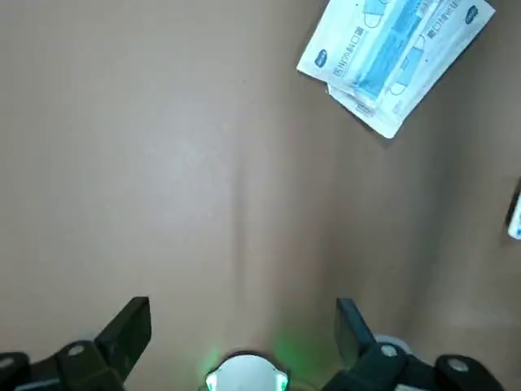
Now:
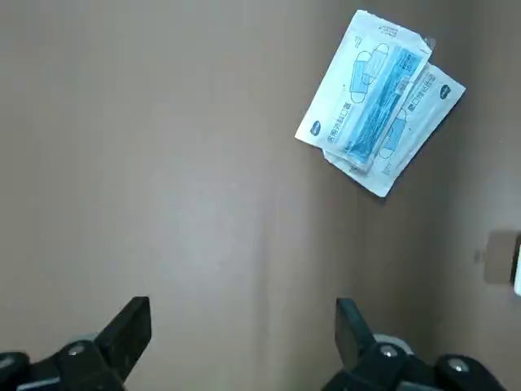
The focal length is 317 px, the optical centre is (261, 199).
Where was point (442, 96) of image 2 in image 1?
[467, 20]
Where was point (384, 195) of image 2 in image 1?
[392, 136]
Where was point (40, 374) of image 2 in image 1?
on the gripper
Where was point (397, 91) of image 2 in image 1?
[418, 13]
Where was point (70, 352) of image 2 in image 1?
on the gripper
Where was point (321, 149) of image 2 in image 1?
[325, 83]
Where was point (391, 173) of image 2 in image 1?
[400, 112]
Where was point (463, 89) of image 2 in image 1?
[492, 11]
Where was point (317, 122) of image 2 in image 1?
[324, 51]
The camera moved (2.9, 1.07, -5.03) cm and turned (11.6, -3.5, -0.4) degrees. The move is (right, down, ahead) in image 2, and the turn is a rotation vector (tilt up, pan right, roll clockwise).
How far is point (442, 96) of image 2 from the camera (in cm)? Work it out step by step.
In image 1: (467, 20)
Lens distortion: small
Corrected for the turn = (467, 20) rotated by (-11.6, 3.5, 0.4) degrees = (477, 93)
Shift in x = 477 − 442 = 35 px
Pixels from centre = 477 − 261 = 216 px
Depth = (focal length × move right − pixels from centre × move ahead) ÷ shift = (317 × 2.9 − 216 × (-5.03)) ÷ 35 = (919.3 − (-1086.48)) ÷ 35 = 2005.78 ÷ 35 = 57.3 cm
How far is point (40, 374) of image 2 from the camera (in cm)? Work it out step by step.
In image 1: it moves with the camera, so can't triangulate
Depth by eye ≈ 9.4 cm
